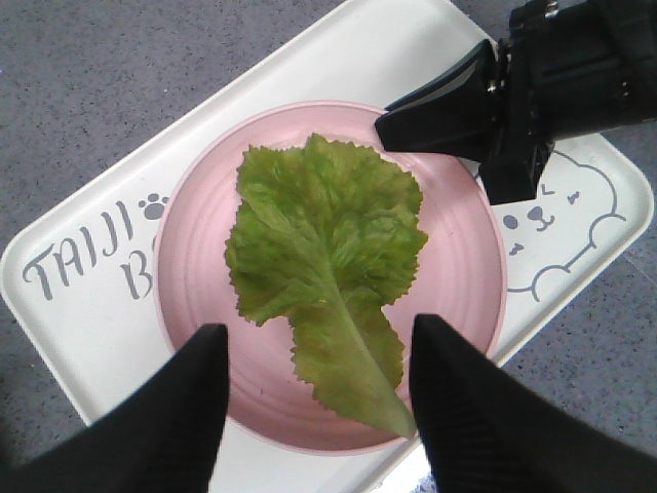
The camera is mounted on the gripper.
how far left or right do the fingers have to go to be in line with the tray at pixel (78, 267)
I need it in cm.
15.5 centimetres left
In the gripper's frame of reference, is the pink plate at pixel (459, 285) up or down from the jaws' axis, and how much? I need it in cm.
8.0 centimetres down
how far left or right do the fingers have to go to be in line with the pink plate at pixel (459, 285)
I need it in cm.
9.2 centimetres right
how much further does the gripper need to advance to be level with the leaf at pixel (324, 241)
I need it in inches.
Approximately 5.1 inches
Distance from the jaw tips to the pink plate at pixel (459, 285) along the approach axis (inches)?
Approximately 7.0 inches
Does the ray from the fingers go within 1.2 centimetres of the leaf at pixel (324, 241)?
No
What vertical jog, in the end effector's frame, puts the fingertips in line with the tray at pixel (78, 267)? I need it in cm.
8.0 centimetres down
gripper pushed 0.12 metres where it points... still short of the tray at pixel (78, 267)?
Yes
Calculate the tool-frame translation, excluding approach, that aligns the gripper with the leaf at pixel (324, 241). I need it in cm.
0.6 centimetres right, then 2.8 centimetres down
